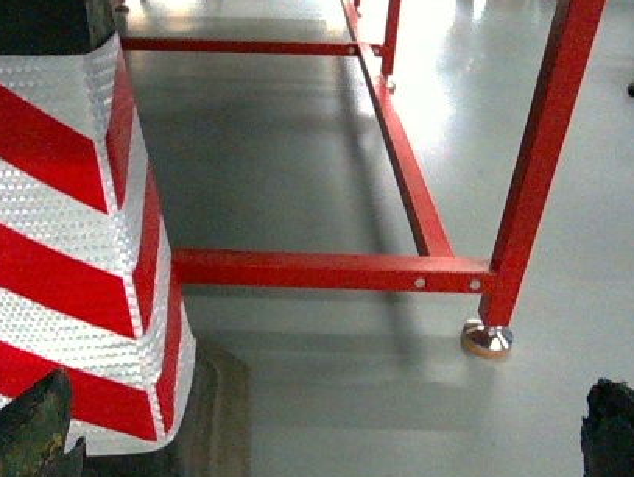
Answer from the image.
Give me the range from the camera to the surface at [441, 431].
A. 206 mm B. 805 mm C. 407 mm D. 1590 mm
B
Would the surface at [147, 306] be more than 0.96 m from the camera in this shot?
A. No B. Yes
A
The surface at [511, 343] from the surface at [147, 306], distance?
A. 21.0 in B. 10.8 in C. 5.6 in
A
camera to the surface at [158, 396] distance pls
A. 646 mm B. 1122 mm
A
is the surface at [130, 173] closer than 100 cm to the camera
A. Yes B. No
A
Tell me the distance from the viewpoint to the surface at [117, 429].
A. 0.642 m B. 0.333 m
A
